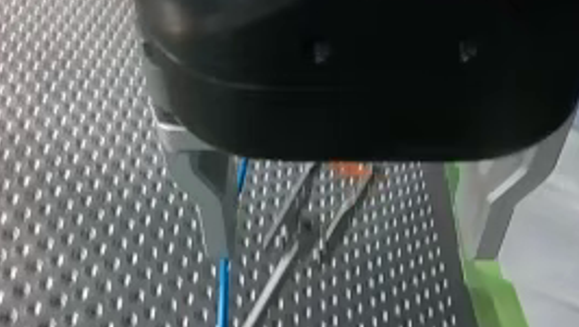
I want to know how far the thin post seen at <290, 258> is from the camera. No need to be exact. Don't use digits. Thirty-one centimetres
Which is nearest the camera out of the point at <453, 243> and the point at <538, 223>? The point at <453, 243>
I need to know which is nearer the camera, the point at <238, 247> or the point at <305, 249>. The point at <305, 249>
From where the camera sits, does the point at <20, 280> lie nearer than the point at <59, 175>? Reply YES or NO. YES
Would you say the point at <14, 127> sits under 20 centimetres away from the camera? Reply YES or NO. NO
